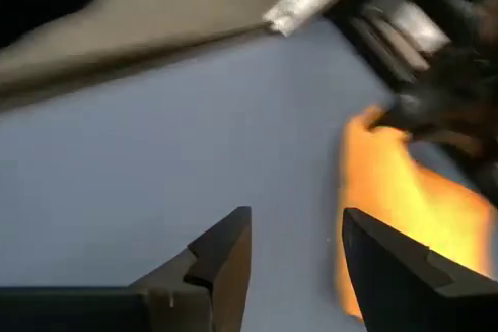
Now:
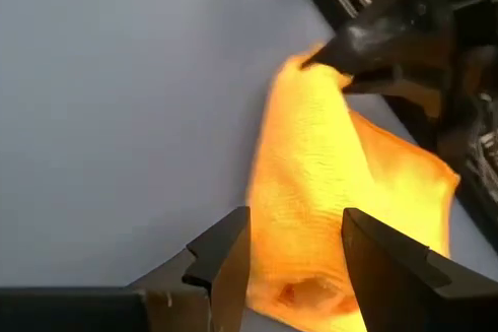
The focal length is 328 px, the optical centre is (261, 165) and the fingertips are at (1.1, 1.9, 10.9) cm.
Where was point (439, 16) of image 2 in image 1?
[474, 88]
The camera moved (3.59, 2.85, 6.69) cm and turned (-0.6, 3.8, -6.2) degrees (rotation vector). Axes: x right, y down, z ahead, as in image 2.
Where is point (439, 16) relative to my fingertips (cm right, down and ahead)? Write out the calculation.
In image 1: (474, 88)
Lens distortion: small
Corrected for the turn = (474, 88) rotated by (0.6, -3.8, 6.2) degrees = (452, 109)
Parallax in y = 109 - 16 = 93 px
Pixels from centre = 109 - 165 = -56 px
Depth = (focal length × move down - pixels from centre × move ahead) / parallax = (328 × 2.85 - (-56) × 6.69) / 93 = (934.8 - (-374.64)) / 93 = 1309.44 / 93 = 14.1 cm
Right of the camera ≈ 7.8 cm
Down from the camera ≈ -6.5 cm
From the fingertips = (right, down, depth) - fingertips = (7.8, -6.5, 14.1) - (1.1, 1.9, 10.9) = (6.7, -8.4, 3.2) cm
If I closed now, would that point be between the fingertips? no
